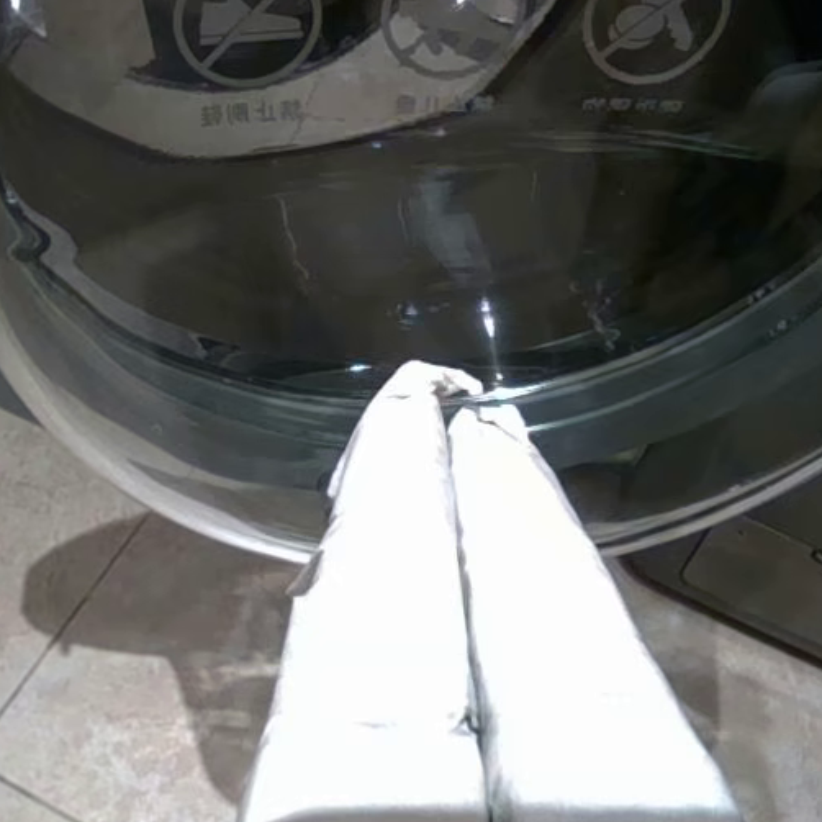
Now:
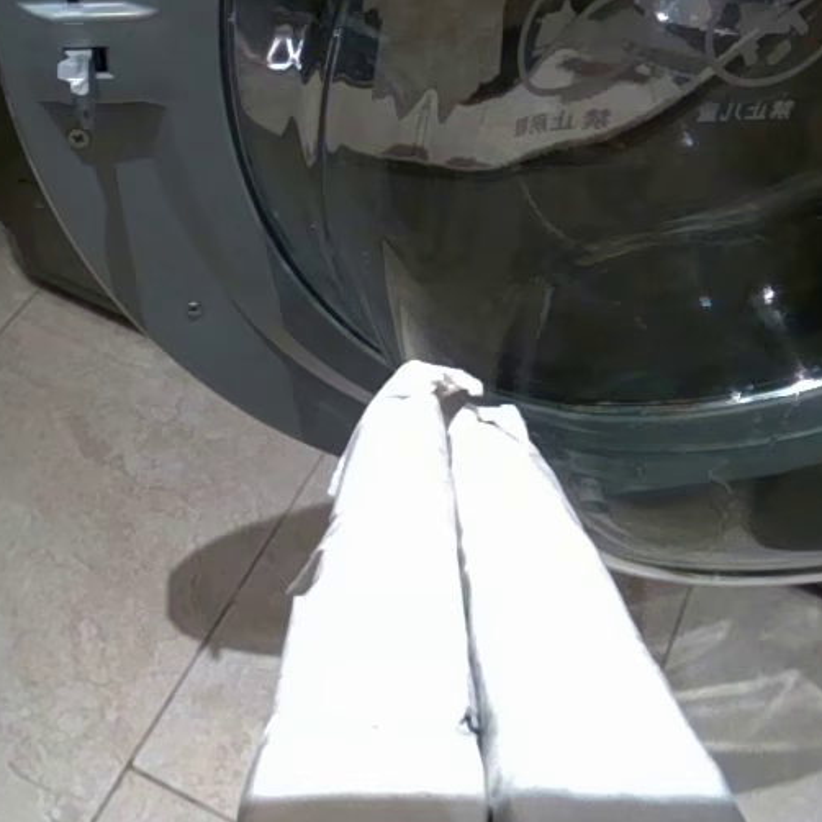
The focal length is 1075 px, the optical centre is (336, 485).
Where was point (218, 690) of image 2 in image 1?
[64, 685]
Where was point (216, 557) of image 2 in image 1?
[76, 553]
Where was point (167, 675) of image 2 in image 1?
[15, 670]
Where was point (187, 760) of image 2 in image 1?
[27, 754]
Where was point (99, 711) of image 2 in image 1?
out of view
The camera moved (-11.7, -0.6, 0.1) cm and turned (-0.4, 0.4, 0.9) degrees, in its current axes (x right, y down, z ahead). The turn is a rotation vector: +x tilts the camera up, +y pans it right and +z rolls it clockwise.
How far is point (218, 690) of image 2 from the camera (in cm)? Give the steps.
Match in image 1: (64, 685)
Lens distortion: small
Corrected for the turn = (64, 685) rotated by (0.4, -0.4, -0.9) degrees = (59, 682)
Shift in x = 59 − 218 = -159 px
Pixels from centre = 59 − 336 = -277 px
Depth = (focal length × move right − pixels from centre × move ahead) / shift = (1075 × (-11.7) − (-277) × 0.1) / (-159) = (-12577.5 − (-27.7)) / (-159) = -12549.8 / (-159) = 78.9 cm
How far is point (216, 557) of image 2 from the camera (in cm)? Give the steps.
Match in image 1: (76, 553)
Lens distortion: small
Corrected for the turn = (76, 553) rotated by (0.4, -0.4, -0.9) degrees = (69, 550)
Shift in x = 69 − 216 = -147 px
Pixels from centre = 69 − 336 = -267 px
Depth = (focal length × move right − pixels from centre × move ahead) / shift = (1075 × (-11.7) − (-267) × 0.1) / (-147) = (-12577.5 − (-26.7)) / (-147) = -12550.8 / (-147) = 85.4 cm
